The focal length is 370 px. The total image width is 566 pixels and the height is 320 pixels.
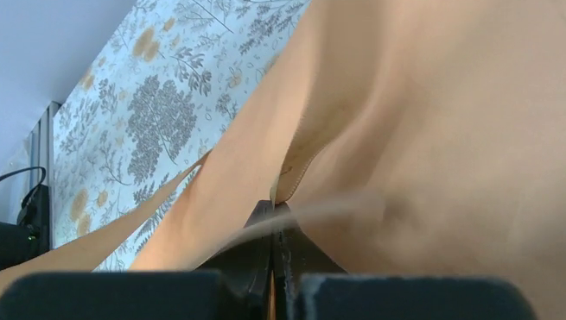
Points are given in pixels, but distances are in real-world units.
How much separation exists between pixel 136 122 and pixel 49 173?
0.21 m

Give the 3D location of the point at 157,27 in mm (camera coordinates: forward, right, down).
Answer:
(470, -159, -168)

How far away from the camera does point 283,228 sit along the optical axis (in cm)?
10.9

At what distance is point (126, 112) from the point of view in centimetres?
43.6

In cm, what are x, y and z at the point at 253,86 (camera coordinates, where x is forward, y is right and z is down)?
(30.1, -2.4, -5.9)

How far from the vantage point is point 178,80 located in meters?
0.38

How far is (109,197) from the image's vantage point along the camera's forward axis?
15.30 inches

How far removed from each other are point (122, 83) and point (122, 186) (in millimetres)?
164

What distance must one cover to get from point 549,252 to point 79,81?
63.8cm

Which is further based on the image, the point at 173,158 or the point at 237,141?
the point at 173,158

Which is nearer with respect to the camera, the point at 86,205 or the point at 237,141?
the point at 237,141

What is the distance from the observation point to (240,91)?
31.1 cm

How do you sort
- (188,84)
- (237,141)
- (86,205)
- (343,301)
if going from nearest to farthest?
1. (343,301)
2. (237,141)
3. (188,84)
4. (86,205)

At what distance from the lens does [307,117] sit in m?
0.19

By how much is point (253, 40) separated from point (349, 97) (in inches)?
6.38

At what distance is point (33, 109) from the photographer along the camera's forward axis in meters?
0.64

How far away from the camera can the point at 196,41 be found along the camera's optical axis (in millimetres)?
389

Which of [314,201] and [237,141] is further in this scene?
[237,141]

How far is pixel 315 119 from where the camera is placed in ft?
0.62

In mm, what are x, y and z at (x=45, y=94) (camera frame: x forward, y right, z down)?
(635, -412, -114)

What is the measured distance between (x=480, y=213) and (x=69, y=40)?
64.7 centimetres

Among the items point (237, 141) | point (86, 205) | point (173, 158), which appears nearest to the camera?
point (237, 141)

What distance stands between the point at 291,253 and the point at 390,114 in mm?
122
